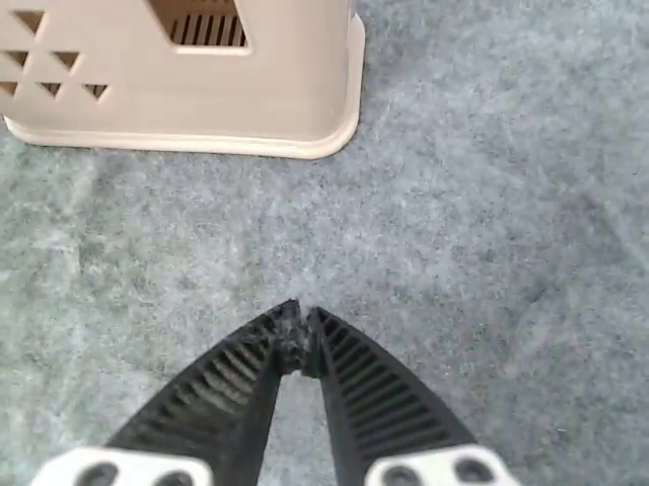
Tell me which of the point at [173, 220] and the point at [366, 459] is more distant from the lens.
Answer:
The point at [173, 220].
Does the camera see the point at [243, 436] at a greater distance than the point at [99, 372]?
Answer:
No.
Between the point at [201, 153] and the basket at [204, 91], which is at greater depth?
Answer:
The point at [201, 153].
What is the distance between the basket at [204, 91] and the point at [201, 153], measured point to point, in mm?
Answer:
Approximately 37 millimetres.
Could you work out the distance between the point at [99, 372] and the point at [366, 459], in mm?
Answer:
Approximately 116 millimetres.
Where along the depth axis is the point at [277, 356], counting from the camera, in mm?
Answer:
Approximately 116 millimetres.
